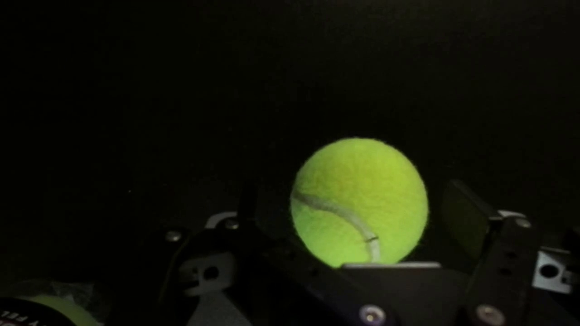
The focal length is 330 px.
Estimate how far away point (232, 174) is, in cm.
20.6
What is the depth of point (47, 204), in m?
0.200
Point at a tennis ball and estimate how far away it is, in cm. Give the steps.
Position in the image: (359, 207)
Opposite edges: (290, 205), (427, 197)
Size in pixels = √((427 − 290)² + (205 − 197)²) = 137 px
Real size ≈ 6.6 cm
Distance from the camera = focal length × real size ÷ size in pixels = 330 × 6.6 ÷ 137 = 15.9 cm
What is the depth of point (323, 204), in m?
0.157
